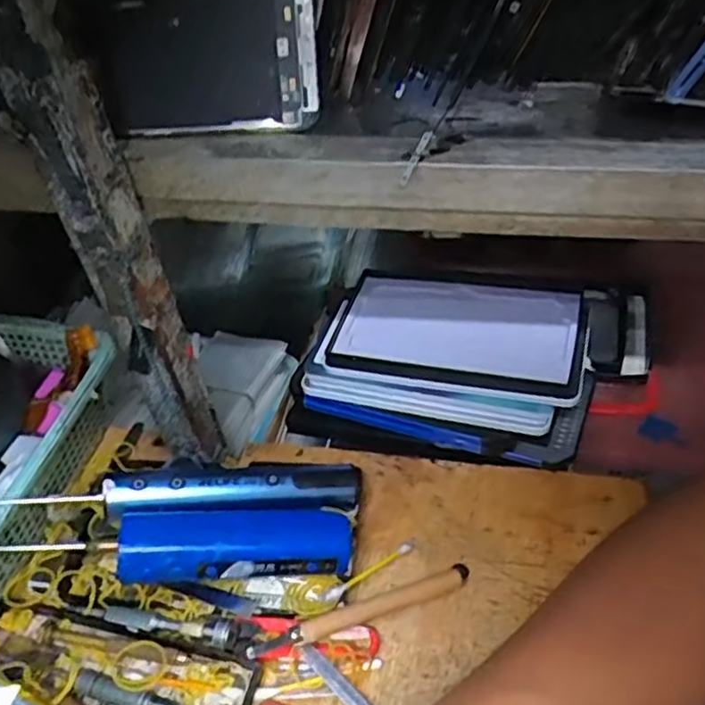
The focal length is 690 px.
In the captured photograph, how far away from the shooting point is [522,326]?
47.9 centimetres

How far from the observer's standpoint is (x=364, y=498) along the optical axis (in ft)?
1.486

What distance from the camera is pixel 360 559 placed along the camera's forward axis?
0.426 metres

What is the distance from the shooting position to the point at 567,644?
1.011ft

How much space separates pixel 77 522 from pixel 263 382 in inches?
8.93

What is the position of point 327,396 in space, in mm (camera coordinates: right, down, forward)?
(-18, 32, 493)

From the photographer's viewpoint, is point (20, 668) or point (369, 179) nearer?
point (369, 179)

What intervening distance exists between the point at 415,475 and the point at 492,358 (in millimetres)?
94

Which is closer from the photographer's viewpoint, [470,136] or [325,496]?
[470,136]

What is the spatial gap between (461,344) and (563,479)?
11.3cm

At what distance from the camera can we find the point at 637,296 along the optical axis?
1.847 feet

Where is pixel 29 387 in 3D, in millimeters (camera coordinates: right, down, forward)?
(-221, 24, 479)

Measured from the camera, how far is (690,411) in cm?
50.9

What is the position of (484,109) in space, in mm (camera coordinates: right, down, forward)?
(65, -120, 340)

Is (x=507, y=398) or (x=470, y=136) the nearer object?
(x=470, y=136)

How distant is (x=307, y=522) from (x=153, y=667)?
0.115 metres

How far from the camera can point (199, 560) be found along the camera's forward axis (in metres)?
0.383

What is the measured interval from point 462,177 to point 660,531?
0.211 meters

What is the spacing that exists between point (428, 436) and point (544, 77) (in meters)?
0.235

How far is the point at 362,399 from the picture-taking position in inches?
19.01

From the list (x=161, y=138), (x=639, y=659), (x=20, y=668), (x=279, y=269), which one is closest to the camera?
(x=639, y=659)

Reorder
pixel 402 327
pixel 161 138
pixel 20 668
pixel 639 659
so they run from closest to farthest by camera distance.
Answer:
1. pixel 639 659
2. pixel 161 138
3. pixel 20 668
4. pixel 402 327

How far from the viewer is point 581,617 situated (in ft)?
1.047
